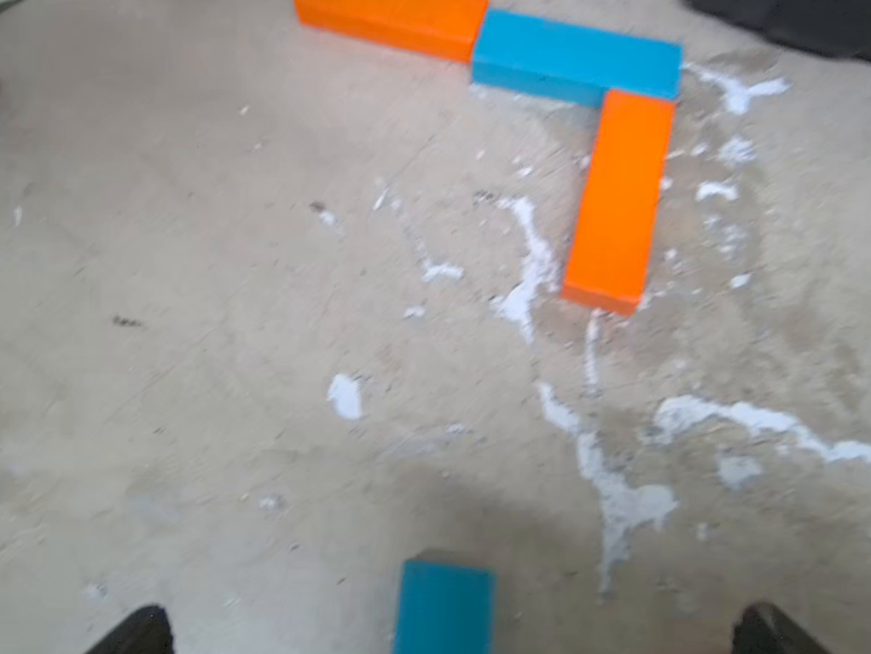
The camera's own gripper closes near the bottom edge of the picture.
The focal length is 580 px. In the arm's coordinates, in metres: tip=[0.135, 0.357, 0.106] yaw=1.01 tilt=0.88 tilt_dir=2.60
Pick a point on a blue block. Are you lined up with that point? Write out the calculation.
Blue block: pixel (441, 647)
Spot straight below the gripper: (461, 612)
Error right in the image ≈ -0.006 m
Error up in the image ≈ -0.009 m
Image right, in the arm's axes = (cos(yaw), sin(yaw)) = (cos(1.01), sin(1.01)) = (0.532, 0.847)
Image up, in the arm's axes = (-sin(yaw), cos(yaw)) = (-0.847, 0.532)
Move = error right * image right + error up * image up = -0.006 * (0.532, 0.847) + (-0.009) * (-0.847, 0.532) = (0.004, -0.010) m
New position = tip + move = (0.135, 0.357) + (0.004, -0.010) = (0.139, 0.347) m
Length of the move = sqrt(0.004^2 + (-0.010)^2) = 0.011 m
Lined up (within 0.02 m)? 0.011 < 0.02, so yes
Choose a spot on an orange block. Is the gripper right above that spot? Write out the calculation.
Orange block: pixel (413, 14)
Spot straight below the gripper: (461, 612)
Error right in the image ≈ -0.022 m
Error up in the image ≈ 0.231 m
Image right, in the arm's axes = (cos(yaw), sin(yaw)) = (cos(1.01), sin(1.01)) = (0.532, 0.847)
Image up, in the arm's axes = (-sin(yaw), cos(yaw)) = (-0.847, 0.532)
Move = error right * image right + error up * image up = -0.022 * (0.532, 0.847) + 0.231 * (-0.847, 0.532) = (-0.207, 0.104) m
New position = tip + move = (0.135, 0.357) + (-0.207, 0.104) = (-0.072, 0.461) m
Length of the move = sqrt((-0.207)^2 + 0.104^2) = 0.232 m
Lined up (within 0.02 m)? 0.232 >= 0.02, so no
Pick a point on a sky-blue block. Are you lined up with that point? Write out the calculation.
Sky-blue block: pixel (543, 57)
Spot straight below the gripper: (461, 612)
Error right in the image ≈ 0.037 m
Error up in the image ≈ 0.205 m
Image right, in the arm's axes = (cos(yaw), sin(yaw)) = (cos(1.01), sin(1.01)) = (0.532, 0.847)
Image up, in the arm's axes = (-sin(yaw), cos(yaw)) = (-0.847, 0.532)
Move = error right * image right + error up * image up = 0.037 * (0.532, 0.847) + 0.205 * (-0.847, 0.532) = (-0.154, 0.140) m
New position = tip + move = (0.135, 0.357) + (-0.154, 0.140) = (-0.019, 0.497) m
Length of the move = sqrt((-0.154)^2 + 0.140^2) = 0.208 m
Lined up (within 0.02 m)? 0.208 >= 0.02, so no
